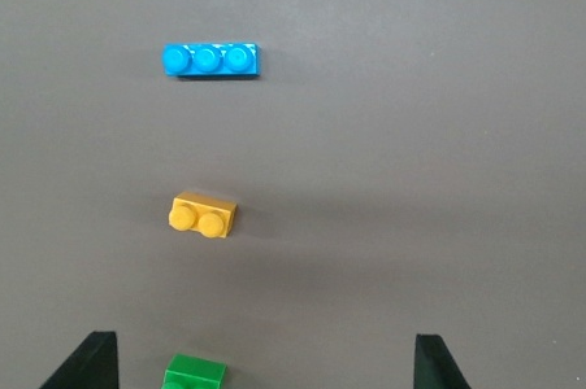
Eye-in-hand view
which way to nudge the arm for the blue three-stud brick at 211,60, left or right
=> left
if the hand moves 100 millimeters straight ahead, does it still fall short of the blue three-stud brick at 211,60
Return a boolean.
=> true
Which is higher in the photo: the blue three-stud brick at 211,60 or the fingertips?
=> the blue three-stud brick at 211,60
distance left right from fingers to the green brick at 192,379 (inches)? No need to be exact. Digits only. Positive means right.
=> -4
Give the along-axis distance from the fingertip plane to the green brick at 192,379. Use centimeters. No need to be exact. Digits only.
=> 38
